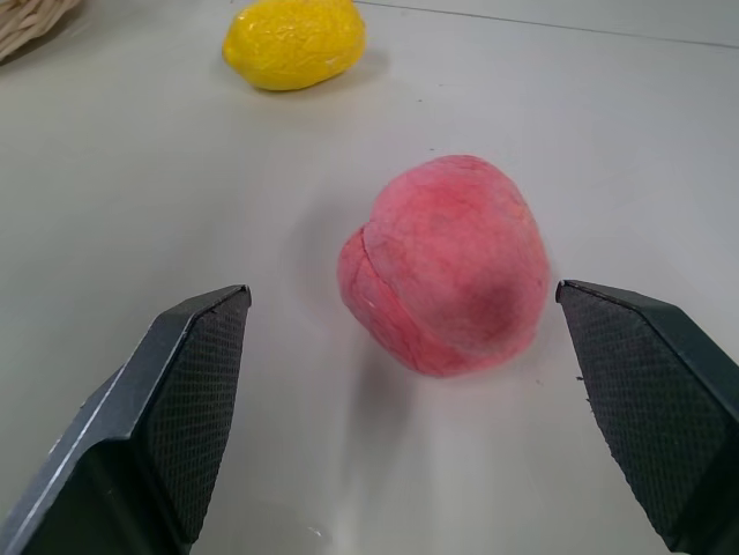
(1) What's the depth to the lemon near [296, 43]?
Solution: 22.8 cm
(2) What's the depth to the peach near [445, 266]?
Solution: 12.5 cm
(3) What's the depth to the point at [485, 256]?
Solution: 12.4 cm
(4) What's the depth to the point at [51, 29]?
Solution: 29.7 cm
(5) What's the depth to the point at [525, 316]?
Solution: 13.0 cm
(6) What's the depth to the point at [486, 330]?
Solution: 12.7 cm
